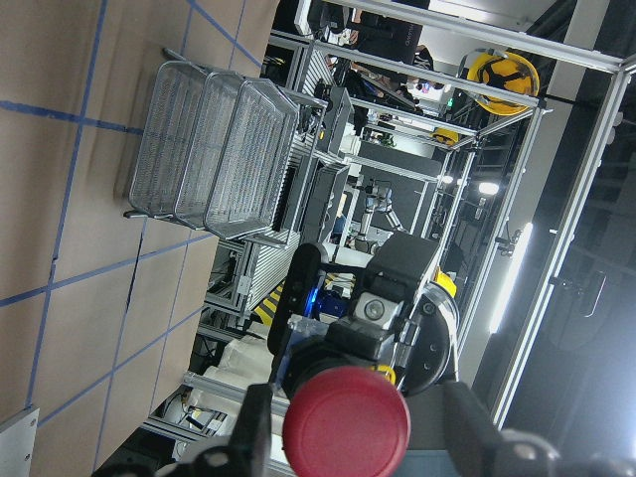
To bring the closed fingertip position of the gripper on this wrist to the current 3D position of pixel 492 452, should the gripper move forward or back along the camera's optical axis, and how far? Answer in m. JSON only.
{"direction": "back", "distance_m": 0.045}

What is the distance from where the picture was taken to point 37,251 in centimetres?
60.4

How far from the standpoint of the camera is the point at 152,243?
0.926 meters

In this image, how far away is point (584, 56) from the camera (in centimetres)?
115.5

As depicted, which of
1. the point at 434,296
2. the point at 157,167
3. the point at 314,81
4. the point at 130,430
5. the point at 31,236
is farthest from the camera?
the point at 314,81

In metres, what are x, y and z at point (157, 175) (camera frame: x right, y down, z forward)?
(-0.292, -0.110, 0.813)

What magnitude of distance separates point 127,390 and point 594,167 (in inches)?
50.68

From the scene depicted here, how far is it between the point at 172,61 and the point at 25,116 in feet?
0.975

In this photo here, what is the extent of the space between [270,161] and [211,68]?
11.57 inches

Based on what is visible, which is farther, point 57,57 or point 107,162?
point 107,162

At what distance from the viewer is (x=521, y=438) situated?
11.8 cm

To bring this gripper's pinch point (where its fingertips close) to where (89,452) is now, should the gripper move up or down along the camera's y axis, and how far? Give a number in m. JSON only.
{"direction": "down", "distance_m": 0.380}

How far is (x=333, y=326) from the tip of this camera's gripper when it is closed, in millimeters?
92

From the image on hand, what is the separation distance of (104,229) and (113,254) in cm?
6.8

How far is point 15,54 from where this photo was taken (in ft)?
1.570

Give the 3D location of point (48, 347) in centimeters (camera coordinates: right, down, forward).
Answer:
(-41.1, 16.5, 68.8)

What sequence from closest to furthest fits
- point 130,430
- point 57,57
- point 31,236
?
point 57,57
point 31,236
point 130,430

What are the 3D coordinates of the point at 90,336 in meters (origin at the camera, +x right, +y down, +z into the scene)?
(-0.404, 0.172, 0.802)

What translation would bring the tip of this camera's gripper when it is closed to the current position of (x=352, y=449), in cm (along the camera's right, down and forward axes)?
(-0.1, 1.7, 0.3)

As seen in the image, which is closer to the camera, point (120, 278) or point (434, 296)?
point (434, 296)

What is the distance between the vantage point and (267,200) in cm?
107.2

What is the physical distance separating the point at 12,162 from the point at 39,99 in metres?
0.079

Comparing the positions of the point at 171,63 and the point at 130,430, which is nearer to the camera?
the point at 171,63

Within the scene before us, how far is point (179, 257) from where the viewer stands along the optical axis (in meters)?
1.093

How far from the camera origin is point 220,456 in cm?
11.1

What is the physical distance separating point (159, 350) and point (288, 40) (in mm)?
1256

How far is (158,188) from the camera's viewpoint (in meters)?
0.815
